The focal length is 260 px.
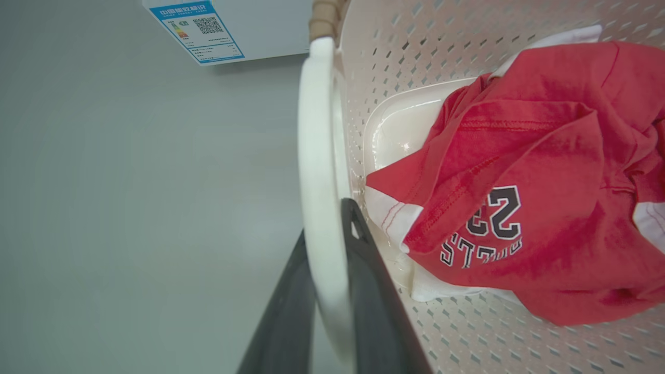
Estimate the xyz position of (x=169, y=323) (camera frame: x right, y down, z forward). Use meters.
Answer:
(-0.179, 0.156, 0.269)

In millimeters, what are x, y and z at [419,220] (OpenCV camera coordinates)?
(51, 24, 150)

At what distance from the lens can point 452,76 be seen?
19.0 centimetres

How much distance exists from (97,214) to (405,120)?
0.361 metres

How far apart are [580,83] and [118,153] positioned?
433mm

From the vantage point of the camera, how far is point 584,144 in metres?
0.135

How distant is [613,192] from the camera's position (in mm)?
143

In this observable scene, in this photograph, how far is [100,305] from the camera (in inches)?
10.88

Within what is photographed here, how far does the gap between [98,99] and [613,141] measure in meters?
0.493

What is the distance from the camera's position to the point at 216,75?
30.9 centimetres

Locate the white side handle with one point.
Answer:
(317, 130)

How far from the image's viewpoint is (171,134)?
0.300 metres

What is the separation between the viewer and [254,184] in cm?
29.2

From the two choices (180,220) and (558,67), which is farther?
(180,220)

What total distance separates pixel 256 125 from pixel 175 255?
175 millimetres

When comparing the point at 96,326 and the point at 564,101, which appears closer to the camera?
the point at 564,101

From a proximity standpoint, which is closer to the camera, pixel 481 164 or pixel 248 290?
pixel 481 164

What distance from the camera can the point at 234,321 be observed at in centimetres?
26.8
